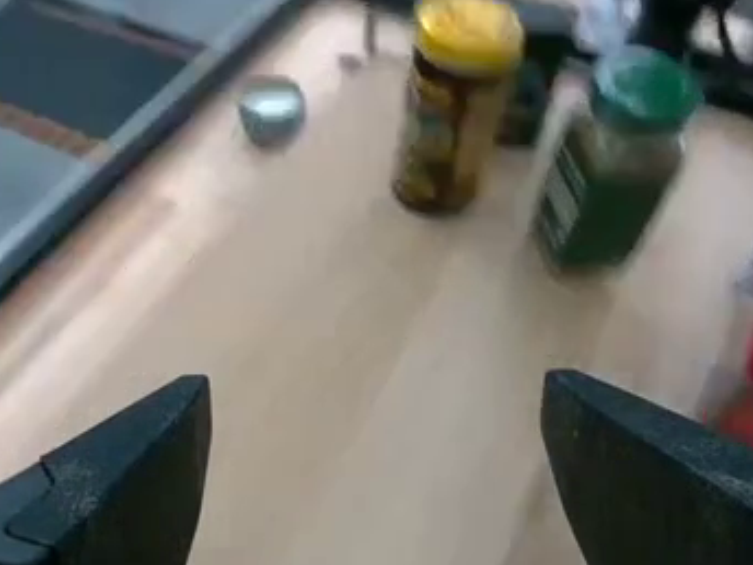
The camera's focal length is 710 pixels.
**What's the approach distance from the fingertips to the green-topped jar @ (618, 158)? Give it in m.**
0.216 meters

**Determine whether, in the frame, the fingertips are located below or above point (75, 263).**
below

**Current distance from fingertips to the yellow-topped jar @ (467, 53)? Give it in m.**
0.242 meters

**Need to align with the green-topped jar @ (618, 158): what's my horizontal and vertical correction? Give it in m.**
0.128 meters to the right; 0.000 meters up

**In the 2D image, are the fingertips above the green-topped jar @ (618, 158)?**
no

